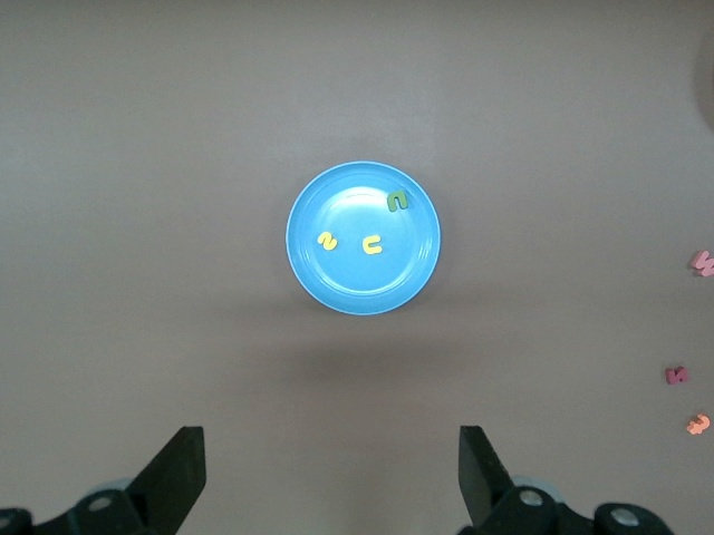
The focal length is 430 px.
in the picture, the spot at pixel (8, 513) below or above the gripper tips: below
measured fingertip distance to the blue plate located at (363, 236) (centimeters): 42.3
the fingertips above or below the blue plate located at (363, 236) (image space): below
